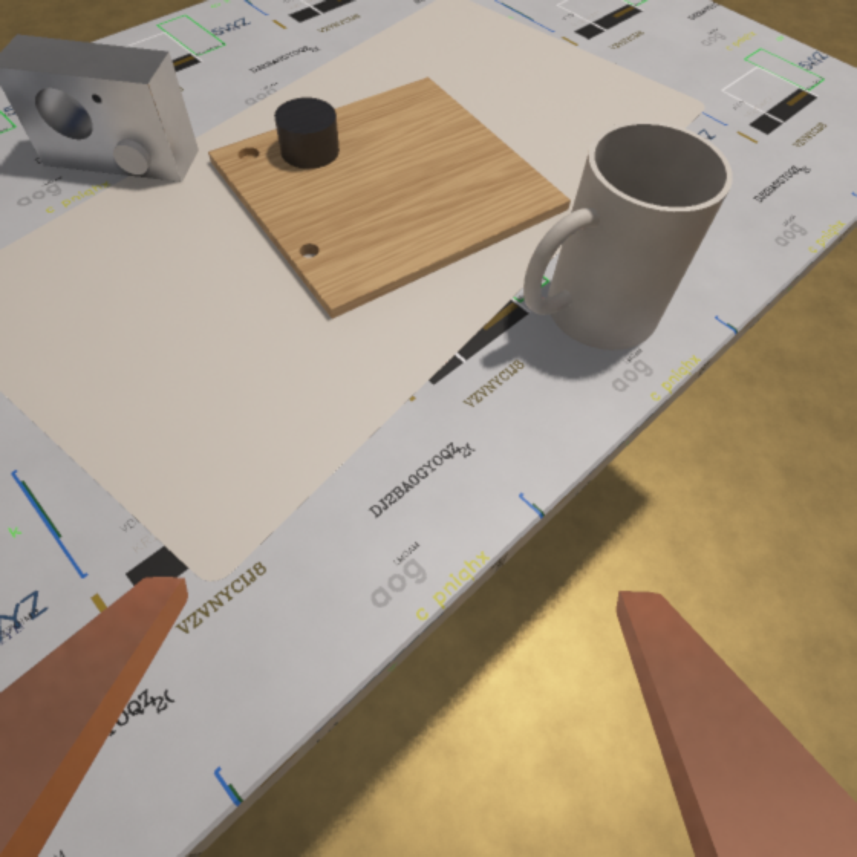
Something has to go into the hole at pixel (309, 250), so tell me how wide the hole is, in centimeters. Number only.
1.3

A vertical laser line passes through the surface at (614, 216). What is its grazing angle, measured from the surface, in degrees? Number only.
0

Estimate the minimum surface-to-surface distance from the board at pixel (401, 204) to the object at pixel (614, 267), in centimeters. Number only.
4.8

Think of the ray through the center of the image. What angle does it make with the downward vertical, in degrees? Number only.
32

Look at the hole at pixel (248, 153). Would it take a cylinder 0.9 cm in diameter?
yes

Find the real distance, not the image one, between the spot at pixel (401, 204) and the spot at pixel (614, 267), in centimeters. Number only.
17.5

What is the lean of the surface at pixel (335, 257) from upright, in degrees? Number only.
90

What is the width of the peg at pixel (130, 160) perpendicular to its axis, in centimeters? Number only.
2.3

